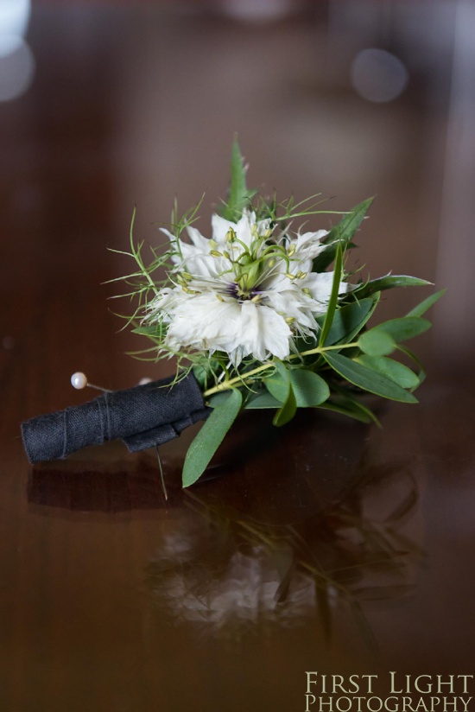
the black fabric wrap at column 118, row 420 span (centimeters): 4.1
the white nigella flower at column 242, row 290 range from camera (centimeters): 26.3
max dimension of the green leaf at column 211, row 437 (centimeters): 2.4
3D distance between the black fabric wrap at column 118, row 420 and the green stem at column 270, row 365 (centimeters): 3.6
width of the white nigella flower at column 242, row 290 in scene (centimeters): 4.0
